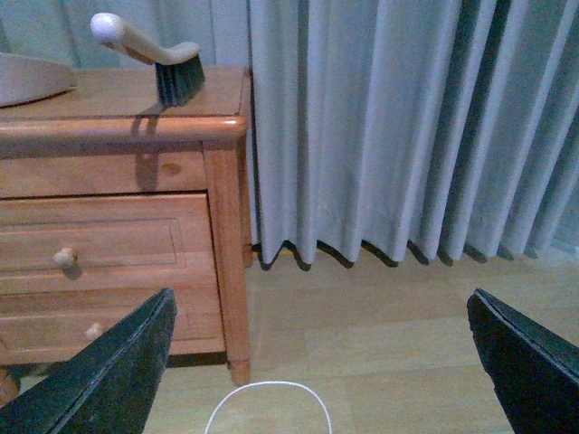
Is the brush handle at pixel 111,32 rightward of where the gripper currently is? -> No
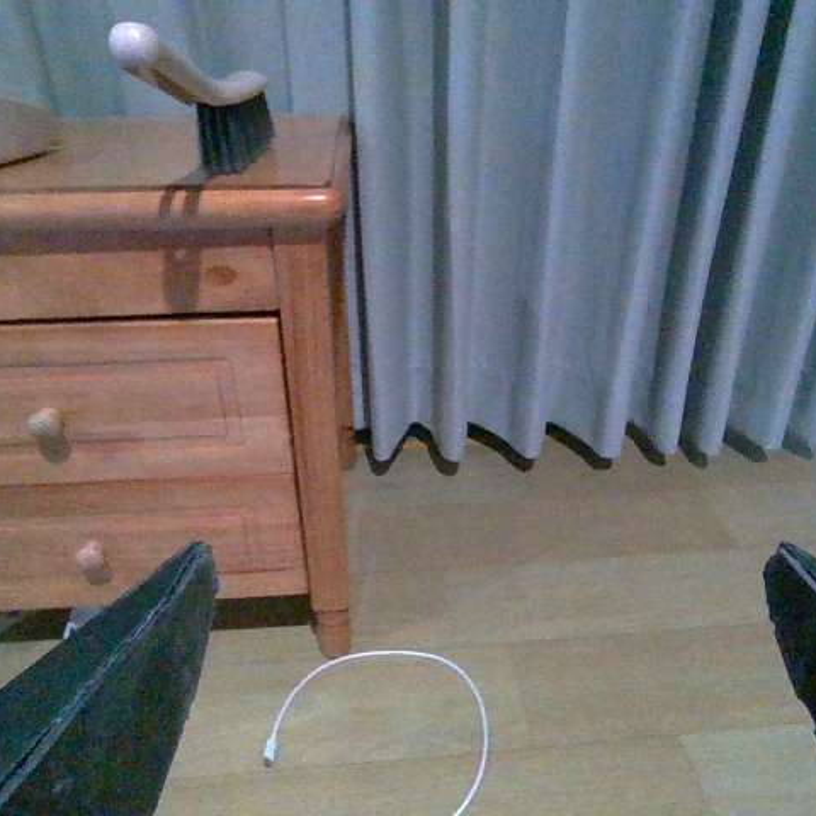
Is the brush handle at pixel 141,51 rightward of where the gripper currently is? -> No
